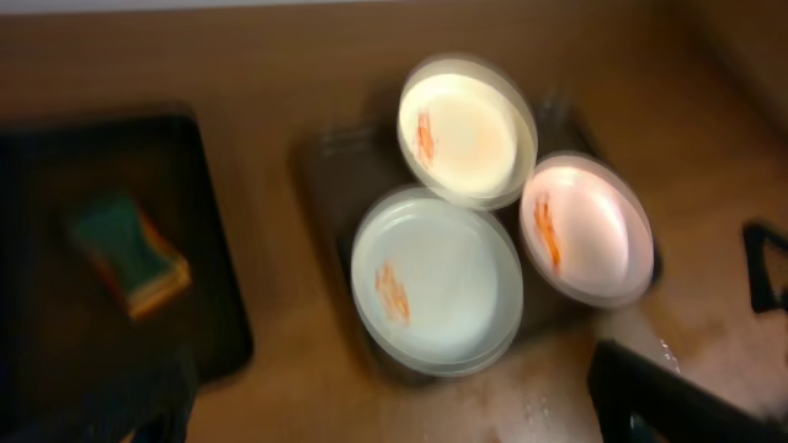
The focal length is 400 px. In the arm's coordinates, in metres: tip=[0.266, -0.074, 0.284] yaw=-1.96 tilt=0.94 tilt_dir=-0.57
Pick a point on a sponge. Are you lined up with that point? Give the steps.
Sponge: at (140, 266)
Going straight down, the gripper lands at: (312, 406)
Gap right in the picture ≈ -0.161 m
Gap up in the picture ≈ 0.107 m
Picture right, in the arm's axes = (cos(yaw), sin(yaw)) = (cos(-1.96), sin(-1.96)) = (-0.379, -0.925)
Picture up, in the arm's axes = (-sin(yaw), cos(yaw)) = (0.925, -0.379)
Move = gap right · picture right + gap up · picture up = -0.161 · (-0.379, -0.925) + 0.107 · (0.925, -0.379) = (0.160, 0.108) m
Target = tip + move = (0.266, -0.074) + (0.160, 0.108) = (0.426, 0.034) m
Distance to move = √(0.160² + 0.108²) = 0.193 m
Lined up (within 0.02 m)? 0.193 ≥ 0.02, so no
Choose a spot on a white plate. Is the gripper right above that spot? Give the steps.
White plate: at (431, 247)
Going straight down, the gripper lands at: (312, 406)
Gap right in the picture ≈ 0.114 m
Gap up in the picture ≈ 0.162 m
Picture right, in the arm's axes = (cos(yaw), sin(yaw)) = (cos(-1.96), sin(-1.96)) = (-0.379, -0.925)
Picture up, in the arm's axes = (-sin(yaw), cos(yaw)) = (0.925, -0.379)
Move = gap right · picture right + gap up · picture up = 0.114 · (-0.379, -0.925) + 0.162 · (0.925, -0.379) = (0.107, -0.167) m
Target = tip + move = (0.266, -0.074) + (0.107, -0.167) = (0.373, -0.241) m
Distance to move = √(0.107² + (-0.167)²) = 0.198 m
Lined up (within 0.02 m)? 0.198 ≥ 0.02, so no
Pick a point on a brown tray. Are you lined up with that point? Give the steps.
Brown tray: at (353, 166)
Going straight down, the gripper lands at: (312, 406)
Gap right in the picture ≈ 0.022 m
Gap up in the picture ≈ 0.257 m
Picture right, in the arm's axes = (cos(yaw), sin(yaw)) = (cos(-1.96), sin(-1.96)) = (-0.379, -0.925)
Picture up, in the arm's axes = (-sin(yaw), cos(yaw)) = (0.925, -0.379)
Move = gap right · picture right + gap up · picture up = 0.022 · (-0.379, -0.925) + 0.257 · (0.925, -0.379) = (0.229, -0.118) m
Target = tip + move = (0.266, -0.074) + (0.229, -0.118) = (0.495, -0.192) m
Distance to move = √(0.229² + (-0.118)²) = 0.258 m
Lined up (within 0.02 m)? 0.258 ≥ 0.02, so no
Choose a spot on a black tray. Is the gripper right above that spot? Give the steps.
Black tray: at (72, 340)
Going straight down, the gripper lands at: (312, 406)
Gap right in the picture ≈ -0.200 m
Gap up in the picture ≈ 0.045 m
Picture right, in the arm's axes = (cos(yaw), sin(yaw)) = (cos(-1.96), sin(-1.96)) = (-0.379, -0.925)
Picture up, in the arm's axes = (-sin(yaw), cos(yaw)) = (0.925, -0.379)
Move = gap right · picture right + gap up · picture up = -0.200 · (-0.379, -0.925) + 0.045 · (0.925, -0.379) = (0.117, 0.168) m
Target = tip + move = (0.266, -0.074) + (0.117, 0.168) = (0.383, 0.094) m
Distance to move = √(0.117² + 0.168²) = 0.205 m
Lined up (within 0.02 m)? 0.205 ≥ 0.02, so no
